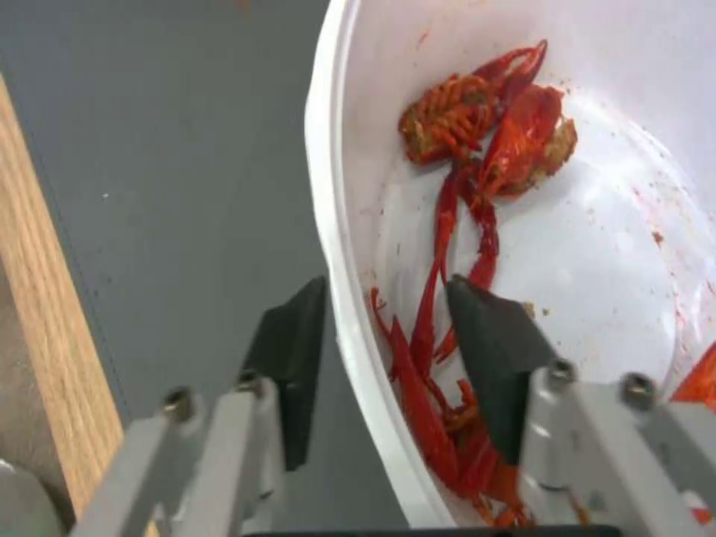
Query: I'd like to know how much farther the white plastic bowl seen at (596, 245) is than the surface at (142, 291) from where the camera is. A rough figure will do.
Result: 2 cm.
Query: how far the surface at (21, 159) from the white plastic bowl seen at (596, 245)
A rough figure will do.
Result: 27 cm.
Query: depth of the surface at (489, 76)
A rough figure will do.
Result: 18 cm.
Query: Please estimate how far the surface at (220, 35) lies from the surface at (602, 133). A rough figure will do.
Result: 21 cm.
